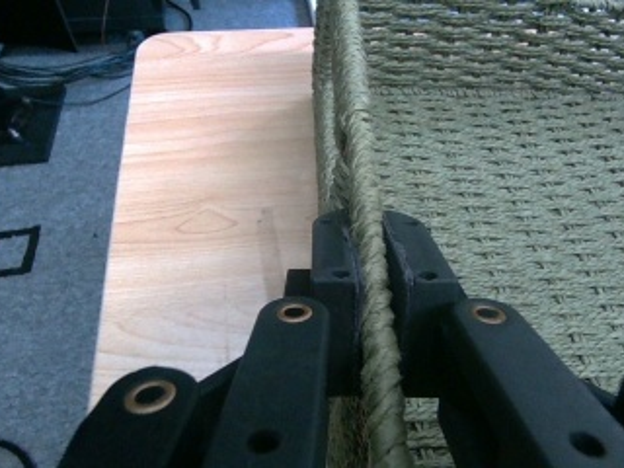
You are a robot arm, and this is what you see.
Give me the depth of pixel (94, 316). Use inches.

I'd estimate 32.5in.

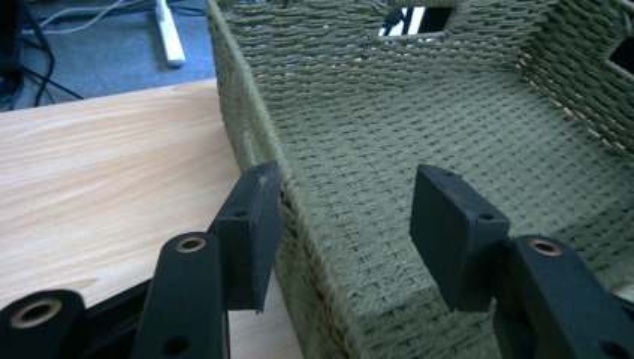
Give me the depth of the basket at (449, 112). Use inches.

I'd estimate 14.0in.

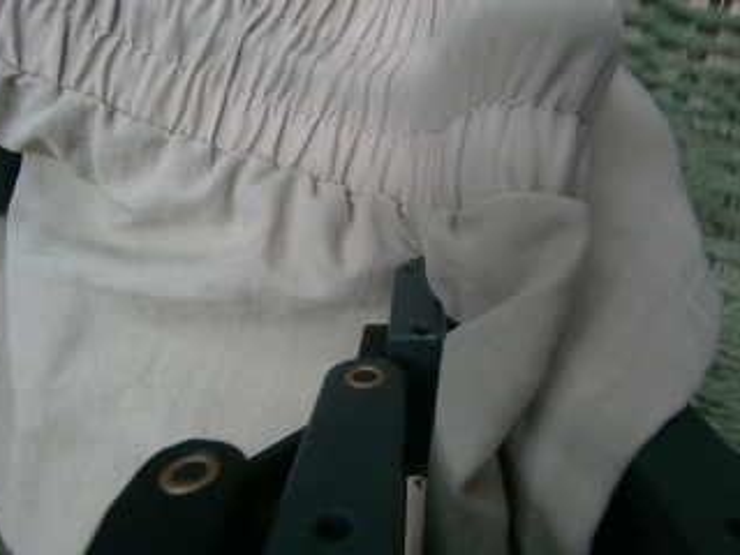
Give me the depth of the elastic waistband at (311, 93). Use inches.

I'd estimate 5.6in.

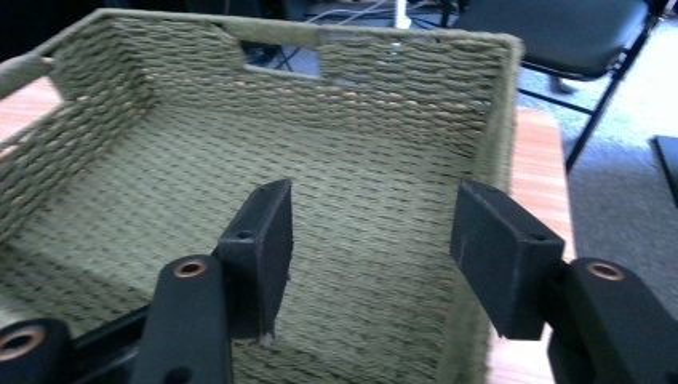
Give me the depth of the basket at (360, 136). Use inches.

I'd estimate 13.7in.

